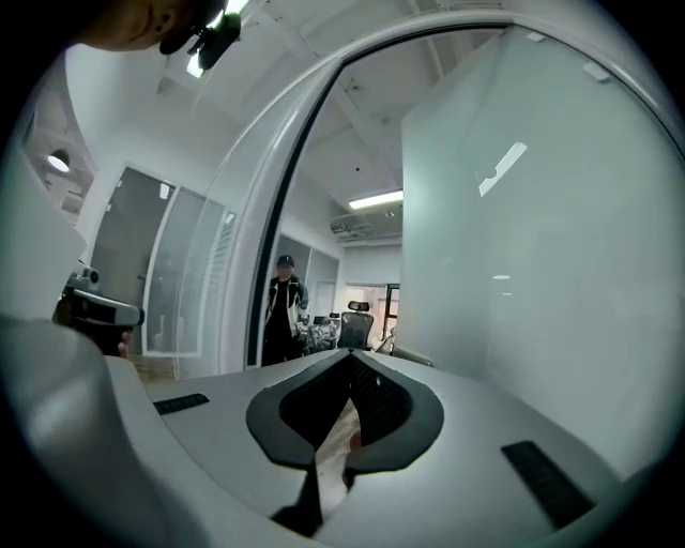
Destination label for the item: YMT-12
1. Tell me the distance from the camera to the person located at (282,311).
The depth is 163 centimetres.
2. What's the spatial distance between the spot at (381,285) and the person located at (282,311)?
Around 309 centimetres, point to point.
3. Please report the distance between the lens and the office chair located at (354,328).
Approximately 239 centimetres.
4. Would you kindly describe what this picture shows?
A wide, round-edged view from a gripper camera shows dark gripper jaws in front of an open frosted glass door, with a person in a dark cap standing beyond it near some chairs.
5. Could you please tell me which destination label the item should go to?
The item should go to YMT-12.
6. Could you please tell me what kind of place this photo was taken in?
An indoor office space
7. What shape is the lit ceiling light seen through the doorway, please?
Long and narrow, like a bar
